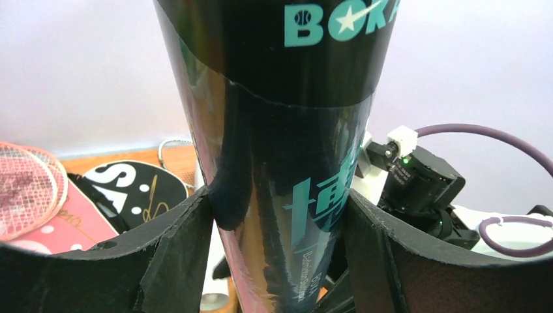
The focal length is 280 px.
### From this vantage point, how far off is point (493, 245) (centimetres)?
32.4

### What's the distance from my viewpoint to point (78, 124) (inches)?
25.5

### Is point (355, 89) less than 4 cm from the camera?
Nope.

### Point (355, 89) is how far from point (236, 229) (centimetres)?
7.4

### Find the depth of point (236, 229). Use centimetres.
11.7

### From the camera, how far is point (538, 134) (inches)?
23.5

